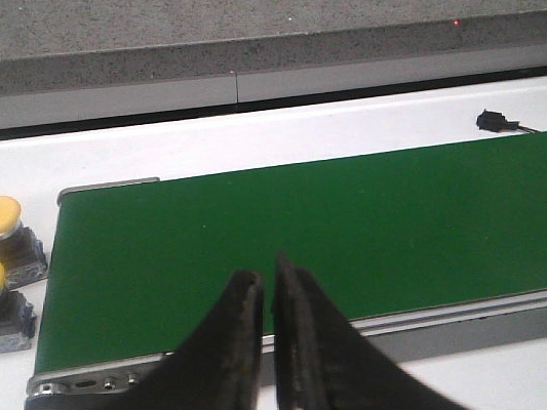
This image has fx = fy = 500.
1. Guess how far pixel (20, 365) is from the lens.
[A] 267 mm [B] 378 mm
B
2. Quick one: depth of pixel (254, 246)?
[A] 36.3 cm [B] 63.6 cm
A
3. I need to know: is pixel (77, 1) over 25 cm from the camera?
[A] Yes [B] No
A
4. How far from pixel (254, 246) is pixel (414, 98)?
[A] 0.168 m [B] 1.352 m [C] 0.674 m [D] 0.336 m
D
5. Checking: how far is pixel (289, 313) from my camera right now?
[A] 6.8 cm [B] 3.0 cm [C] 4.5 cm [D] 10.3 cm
D
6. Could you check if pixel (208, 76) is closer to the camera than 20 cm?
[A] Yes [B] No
B
